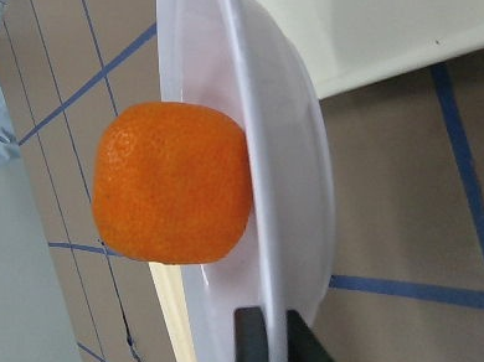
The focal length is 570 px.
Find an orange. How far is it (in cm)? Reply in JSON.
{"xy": [171, 180], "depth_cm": 16.7}
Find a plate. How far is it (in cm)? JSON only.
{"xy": [259, 96], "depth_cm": 12.9}
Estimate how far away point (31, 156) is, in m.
1.19
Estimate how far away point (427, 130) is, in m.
0.29
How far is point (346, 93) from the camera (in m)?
0.34
